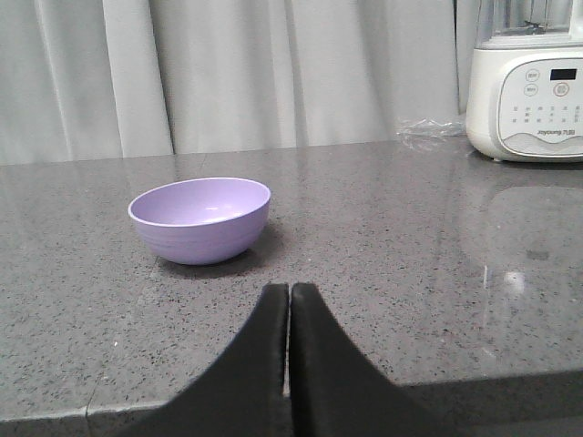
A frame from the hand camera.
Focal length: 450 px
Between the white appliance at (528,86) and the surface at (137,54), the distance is 62.2 centimeters.
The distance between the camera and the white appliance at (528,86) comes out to 61.0 centimeters.
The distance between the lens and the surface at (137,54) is 79.4 centimeters.
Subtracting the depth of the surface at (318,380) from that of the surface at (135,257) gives 37.8 centimeters.
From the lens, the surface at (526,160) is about 65.7 centimeters away.
